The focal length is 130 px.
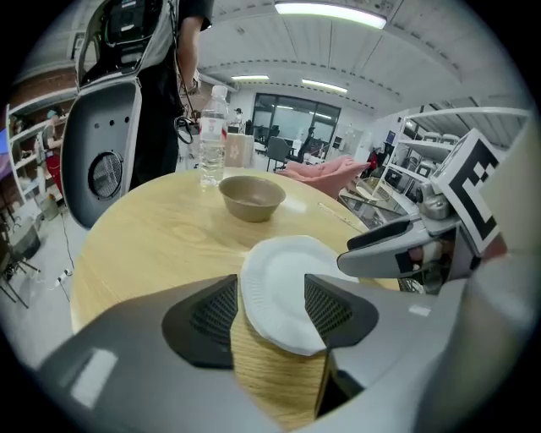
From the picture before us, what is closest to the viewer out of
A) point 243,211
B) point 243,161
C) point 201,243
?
point 201,243

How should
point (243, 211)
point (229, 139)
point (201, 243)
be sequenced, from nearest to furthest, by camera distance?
1. point (201, 243)
2. point (243, 211)
3. point (229, 139)

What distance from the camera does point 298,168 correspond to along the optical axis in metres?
1.325

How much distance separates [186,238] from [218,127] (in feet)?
0.814

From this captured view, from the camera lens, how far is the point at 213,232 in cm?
19.2

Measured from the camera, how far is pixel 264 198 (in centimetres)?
28.5

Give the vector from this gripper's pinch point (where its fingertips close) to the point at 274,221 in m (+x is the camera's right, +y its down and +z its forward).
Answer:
(0.004, -0.038, 0.132)

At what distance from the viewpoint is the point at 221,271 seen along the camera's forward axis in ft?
0.484

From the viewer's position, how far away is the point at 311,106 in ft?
12.174

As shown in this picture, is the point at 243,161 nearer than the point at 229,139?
No

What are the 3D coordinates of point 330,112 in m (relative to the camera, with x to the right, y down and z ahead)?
(2.266, -3.662, 3.587)

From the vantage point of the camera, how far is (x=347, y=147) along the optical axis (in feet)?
12.380

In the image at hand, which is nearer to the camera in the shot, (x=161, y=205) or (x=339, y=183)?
(x=161, y=205)

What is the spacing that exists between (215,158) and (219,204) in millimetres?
126

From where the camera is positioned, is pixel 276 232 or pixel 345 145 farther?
pixel 345 145

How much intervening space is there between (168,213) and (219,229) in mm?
106

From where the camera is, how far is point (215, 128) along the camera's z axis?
9.81 inches

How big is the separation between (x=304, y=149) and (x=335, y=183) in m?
2.178

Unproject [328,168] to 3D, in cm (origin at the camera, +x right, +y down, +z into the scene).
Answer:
(61.8, -45.9, 119.3)

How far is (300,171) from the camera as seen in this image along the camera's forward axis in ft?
4.342

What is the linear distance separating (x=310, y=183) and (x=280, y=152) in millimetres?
1571

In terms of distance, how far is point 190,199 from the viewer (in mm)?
245

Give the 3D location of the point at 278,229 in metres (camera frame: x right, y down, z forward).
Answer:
(0.019, 0.029, 0.225)

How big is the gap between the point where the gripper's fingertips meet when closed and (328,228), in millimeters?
187

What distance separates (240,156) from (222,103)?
4.947ft

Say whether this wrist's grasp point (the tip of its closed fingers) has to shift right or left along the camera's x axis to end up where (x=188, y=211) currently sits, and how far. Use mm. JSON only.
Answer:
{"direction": "left", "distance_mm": 158}
